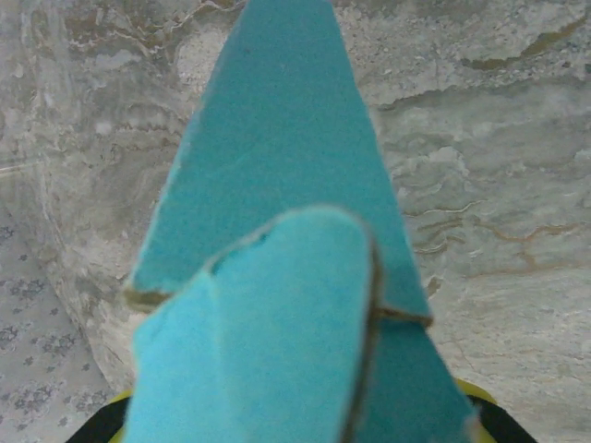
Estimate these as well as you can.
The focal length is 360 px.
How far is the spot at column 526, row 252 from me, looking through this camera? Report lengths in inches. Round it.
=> 6 in
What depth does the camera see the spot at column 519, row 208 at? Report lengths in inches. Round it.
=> 6 in
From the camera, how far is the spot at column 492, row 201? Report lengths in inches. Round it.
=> 6 in
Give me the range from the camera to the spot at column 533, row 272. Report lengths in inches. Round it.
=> 6 in
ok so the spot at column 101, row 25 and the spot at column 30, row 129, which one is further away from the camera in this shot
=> the spot at column 30, row 129
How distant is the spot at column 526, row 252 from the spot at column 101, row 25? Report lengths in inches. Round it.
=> 13 in
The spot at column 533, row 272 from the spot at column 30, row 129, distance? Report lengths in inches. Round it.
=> 22 in
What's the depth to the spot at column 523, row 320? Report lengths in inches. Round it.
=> 7 in
